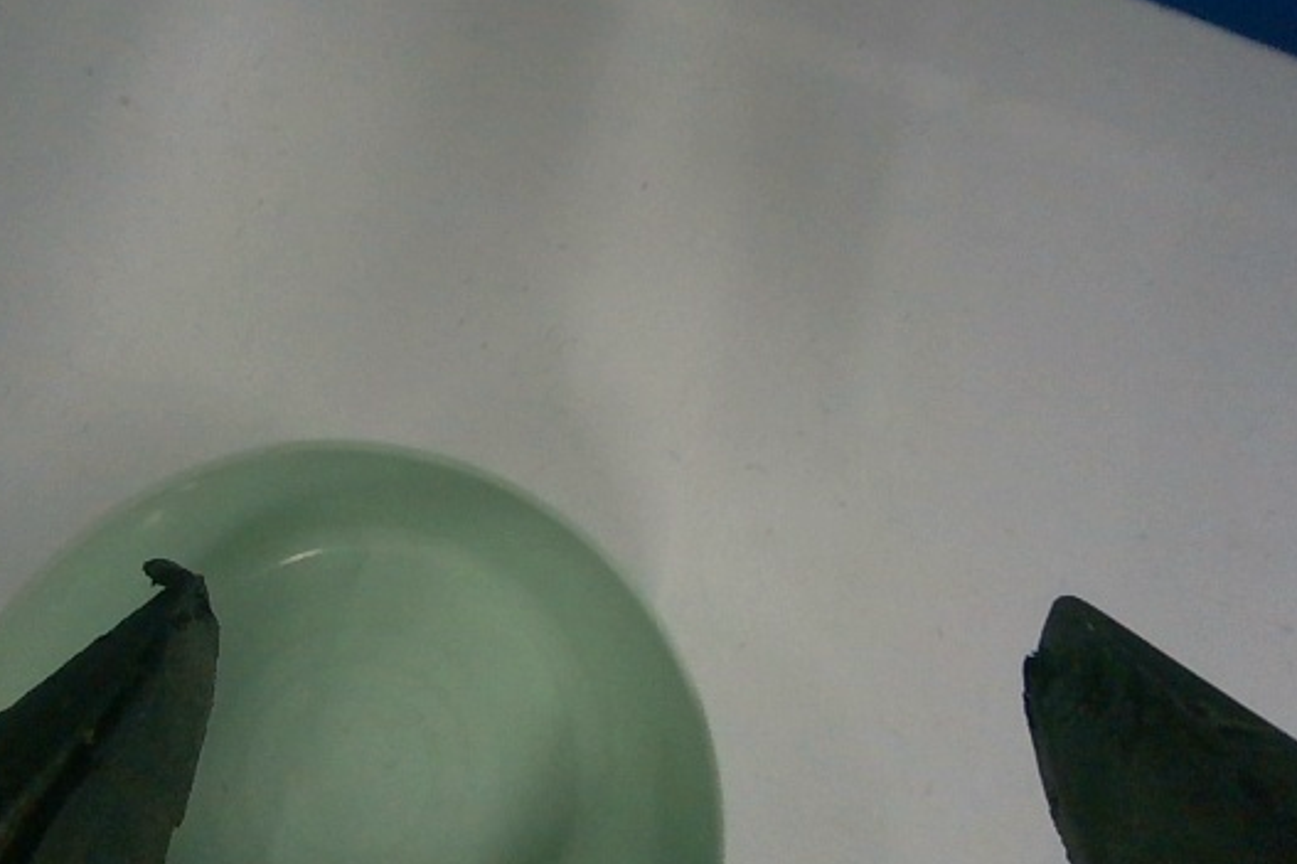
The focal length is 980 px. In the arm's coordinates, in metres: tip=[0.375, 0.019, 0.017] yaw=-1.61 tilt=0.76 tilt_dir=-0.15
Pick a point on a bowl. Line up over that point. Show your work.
Bowl: pixel (446, 742)
Where the gripper would land: (535, 614)
Offset right in the picture: about -0.016 m
Offset up in the picture: about -0.024 m
Picture right, in the arm's axes = (cos(yaw), sin(yaw)) = (cos(-1.61), sin(-1.61)) = (-0.039, -0.999)
Picture up, in the arm's axes = (-sin(yaw), cos(yaw)) = (0.999, -0.039)
Move = offset right * picture right + offset up * picture up = -0.016 * (-0.039, -0.999) + (-0.024) * (0.999, -0.039) = (-0.023, 0.017) m
Target = tip + move = (0.375, 0.019) + (-0.023, 0.017) = (0.352, 0.036) m
Length of the move = sqrt((-0.023)^2 + 0.017^2) = 0.029 m
Lined up before the move (within 0.02 m)? 0.029 >= 0.02, so no
